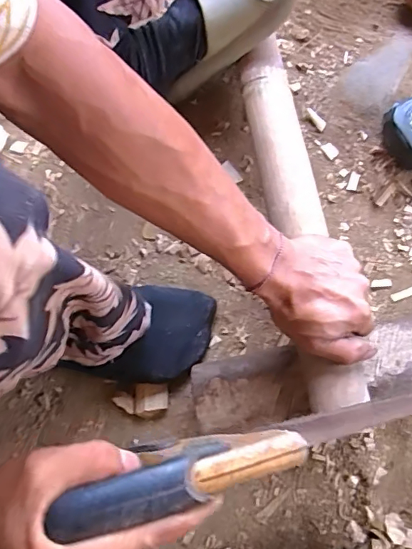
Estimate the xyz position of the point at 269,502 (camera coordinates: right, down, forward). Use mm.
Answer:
(68, 220, 484)

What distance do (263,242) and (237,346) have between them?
7.39 inches

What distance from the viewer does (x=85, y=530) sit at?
28.1 cm

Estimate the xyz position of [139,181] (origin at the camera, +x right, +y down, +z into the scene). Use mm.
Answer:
(-38, -60, 299)

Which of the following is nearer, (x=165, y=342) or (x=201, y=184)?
(x=201, y=184)

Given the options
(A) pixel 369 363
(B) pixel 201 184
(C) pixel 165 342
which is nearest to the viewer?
(B) pixel 201 184

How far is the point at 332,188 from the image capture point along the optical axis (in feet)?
1.71

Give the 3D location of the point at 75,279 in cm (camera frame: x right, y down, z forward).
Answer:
(-6.1, 0.0, 25.1)

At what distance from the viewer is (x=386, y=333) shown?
1.447 ft

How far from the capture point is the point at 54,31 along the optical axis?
0.796 ft

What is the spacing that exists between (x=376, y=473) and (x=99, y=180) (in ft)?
1.26

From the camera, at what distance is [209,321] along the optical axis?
515 millimetres

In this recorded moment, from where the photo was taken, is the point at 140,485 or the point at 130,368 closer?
the point at 140,485

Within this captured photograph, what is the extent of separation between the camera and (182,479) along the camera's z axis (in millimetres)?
288

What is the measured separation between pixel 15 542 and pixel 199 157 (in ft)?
0.77

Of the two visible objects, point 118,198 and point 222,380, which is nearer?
point 118,198

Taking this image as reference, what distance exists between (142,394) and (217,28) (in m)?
0.39

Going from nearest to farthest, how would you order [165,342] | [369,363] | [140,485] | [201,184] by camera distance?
[140,485] < [201,184] < [369,363] < [165,342]

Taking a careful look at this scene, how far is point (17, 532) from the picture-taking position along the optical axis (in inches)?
11.01

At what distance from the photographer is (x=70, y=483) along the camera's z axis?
0.944 ft

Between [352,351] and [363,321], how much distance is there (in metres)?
0.03

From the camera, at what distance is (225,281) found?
0.53 meters

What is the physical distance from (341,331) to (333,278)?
4.4 cm
